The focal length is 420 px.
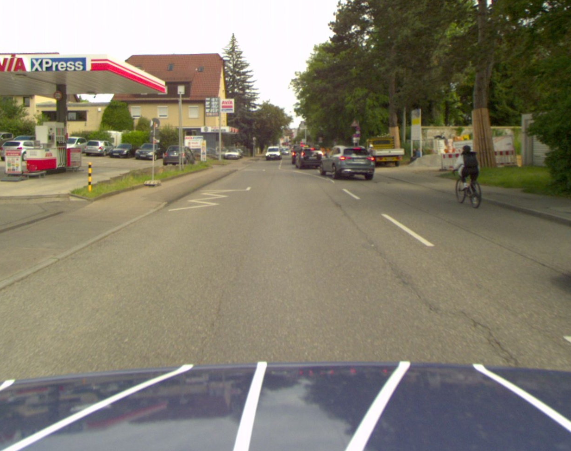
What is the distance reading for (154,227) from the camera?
9463 mm

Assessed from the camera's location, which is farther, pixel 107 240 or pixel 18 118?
pixel 18 118

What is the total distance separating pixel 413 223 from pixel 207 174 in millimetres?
17637

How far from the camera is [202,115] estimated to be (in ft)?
162

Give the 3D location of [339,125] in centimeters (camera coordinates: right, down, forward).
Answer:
(761, -1424, 5882)

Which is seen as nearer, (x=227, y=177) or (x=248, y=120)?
(x=227, y=177)

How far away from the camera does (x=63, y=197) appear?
12.4 m

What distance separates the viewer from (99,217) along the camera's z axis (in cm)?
1021

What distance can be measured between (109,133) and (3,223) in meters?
35.1

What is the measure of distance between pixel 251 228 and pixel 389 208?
4160mm

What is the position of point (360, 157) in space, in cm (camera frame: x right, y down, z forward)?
(346, -318, 1938)

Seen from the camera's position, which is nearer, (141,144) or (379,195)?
(379,195)

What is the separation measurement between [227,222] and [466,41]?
754 inches

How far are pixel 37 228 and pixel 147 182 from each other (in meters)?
7.54

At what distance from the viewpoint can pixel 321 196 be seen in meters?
13.7

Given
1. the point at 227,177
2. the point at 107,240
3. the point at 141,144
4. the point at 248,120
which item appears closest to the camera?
the point at 107,240

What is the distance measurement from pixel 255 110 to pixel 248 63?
8276 millimetres

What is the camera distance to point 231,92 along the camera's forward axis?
65.3 metres

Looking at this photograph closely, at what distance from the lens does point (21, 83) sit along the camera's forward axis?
16.0 metres

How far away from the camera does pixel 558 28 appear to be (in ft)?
34.1

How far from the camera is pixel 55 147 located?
16977 millimetres

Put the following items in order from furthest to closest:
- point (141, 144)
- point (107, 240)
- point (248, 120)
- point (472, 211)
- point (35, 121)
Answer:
point (248, 120)
point (35, 121)
point (141, 144)
point (472, 211)
point (107, 240)

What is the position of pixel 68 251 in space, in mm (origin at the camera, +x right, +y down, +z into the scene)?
(-3707, 422, 7167)
